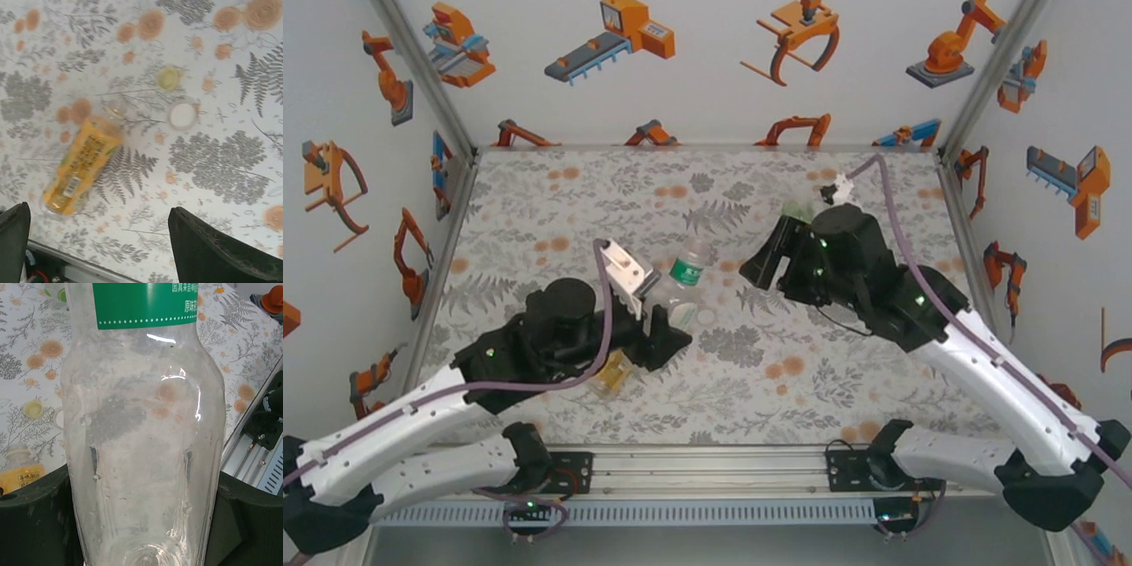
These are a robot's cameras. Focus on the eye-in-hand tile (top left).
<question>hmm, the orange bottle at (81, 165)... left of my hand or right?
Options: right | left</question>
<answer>left</answer>
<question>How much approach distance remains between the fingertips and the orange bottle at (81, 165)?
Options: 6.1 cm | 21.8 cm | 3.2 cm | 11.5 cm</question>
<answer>21.8 cm</answer>
